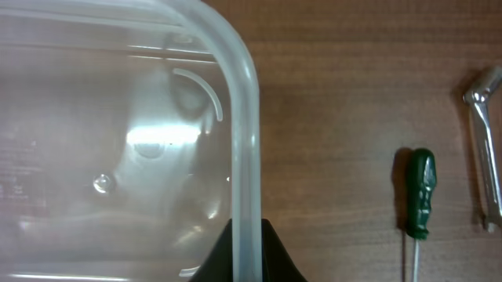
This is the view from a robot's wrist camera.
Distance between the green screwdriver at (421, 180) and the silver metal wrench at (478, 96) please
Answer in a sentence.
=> The distance is about 8.7 centimetres.
